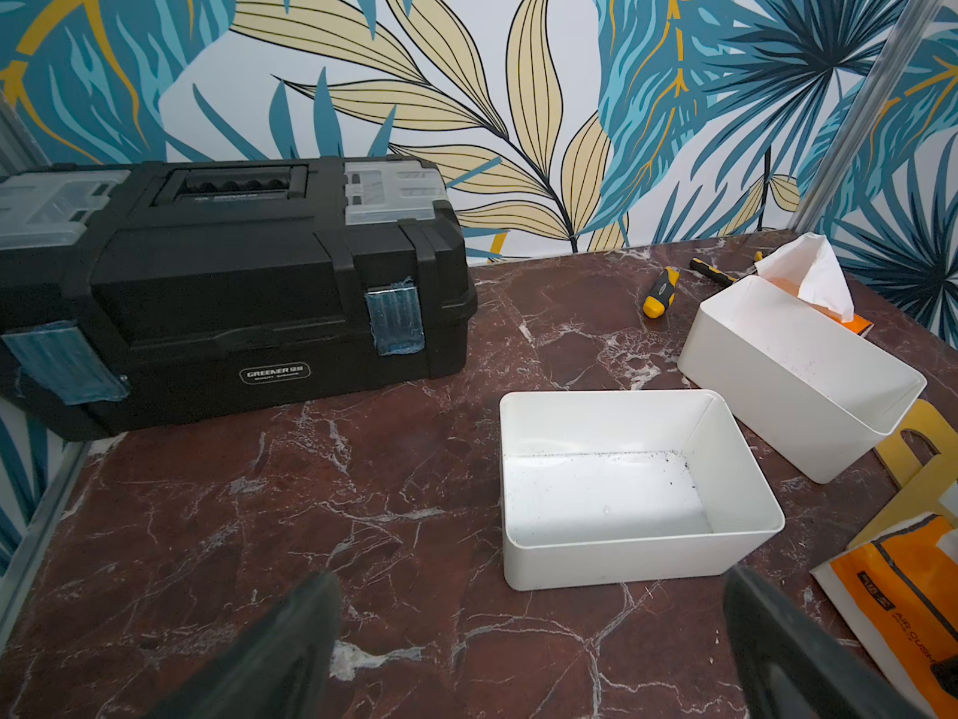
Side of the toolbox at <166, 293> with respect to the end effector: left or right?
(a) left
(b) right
a

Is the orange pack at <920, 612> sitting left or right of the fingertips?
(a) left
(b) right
b

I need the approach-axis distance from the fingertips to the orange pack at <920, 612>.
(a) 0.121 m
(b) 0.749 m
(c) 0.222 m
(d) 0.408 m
a

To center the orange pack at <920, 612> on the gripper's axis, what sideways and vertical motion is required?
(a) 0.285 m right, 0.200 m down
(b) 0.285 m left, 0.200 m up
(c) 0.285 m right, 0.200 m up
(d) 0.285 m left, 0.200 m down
a

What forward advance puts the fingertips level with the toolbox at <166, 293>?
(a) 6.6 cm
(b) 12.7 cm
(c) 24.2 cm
c

